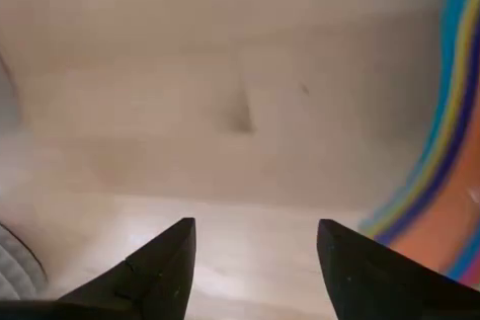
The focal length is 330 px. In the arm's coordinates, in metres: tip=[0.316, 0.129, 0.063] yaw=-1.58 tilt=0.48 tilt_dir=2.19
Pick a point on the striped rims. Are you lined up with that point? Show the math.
Striped rims: pixel (471, 164)
Spot straight below the gripper: (308, 130)
Error right in the image ≈ 0.071 m
Error up in the image ≈ -0.001 m
Image right, in the arm's axes = (cos(yaw), sin(yaw)) = (cos(-1.58), sin(-1.58)) = (-0.009, -1.000)
Image up, in the arm's axes = (-sin(yaw), cos(yaw)) = (1.000, -0.009)
Move = error right × image right + error up × image up = 0.071 × (-0.009, -1.000) + (-0.001) × (1.000, -0.009) = (-0.002, -0.071) m
Target = tip + move = (0.316, 0.129) + (-0.002, -0.071) = (0.314, 0.058) m
Length of the move = √((-0.002)² + (-0.071)²) = 0.071 m
Lined up (within 0.02 m)? 0.071 ≥ 0.02, so no
